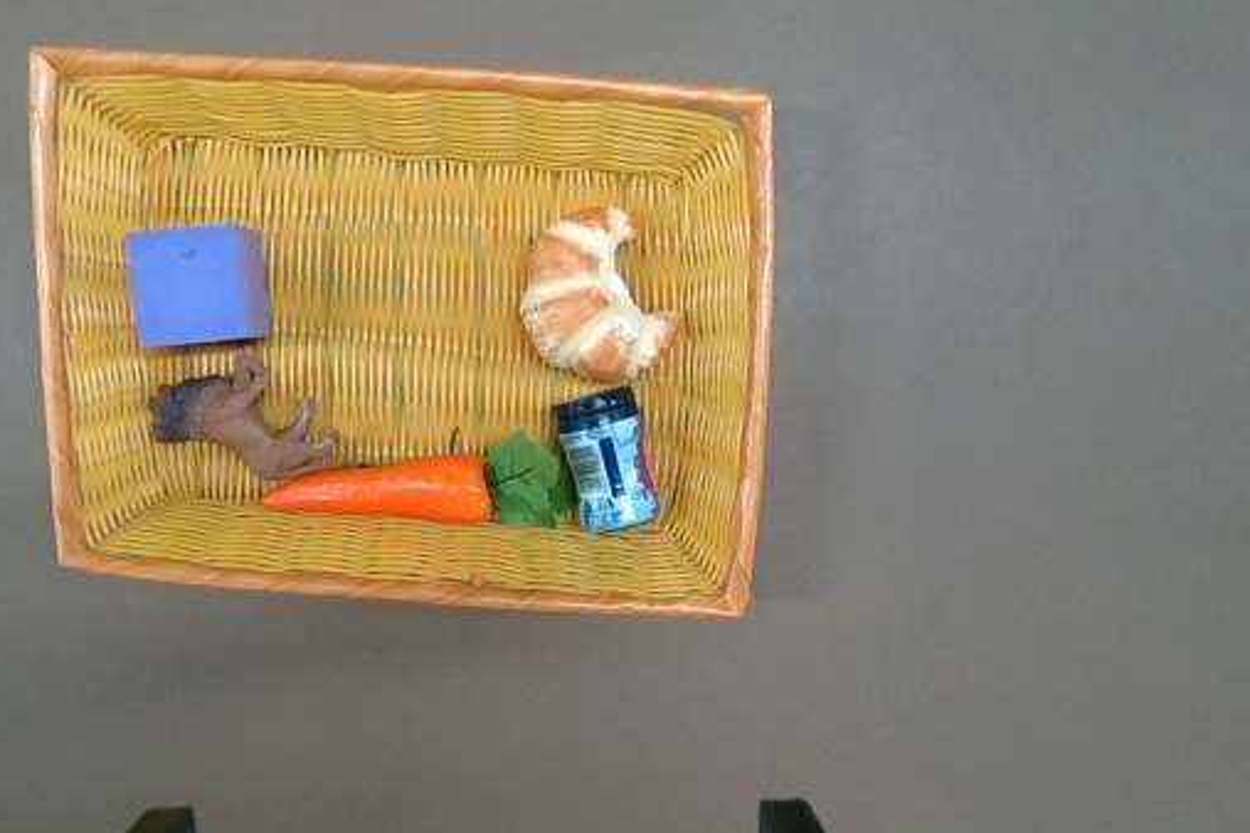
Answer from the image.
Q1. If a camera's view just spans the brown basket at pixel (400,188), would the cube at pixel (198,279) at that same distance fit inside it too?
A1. yes

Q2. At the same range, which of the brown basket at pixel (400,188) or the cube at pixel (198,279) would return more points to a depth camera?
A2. the brown basket

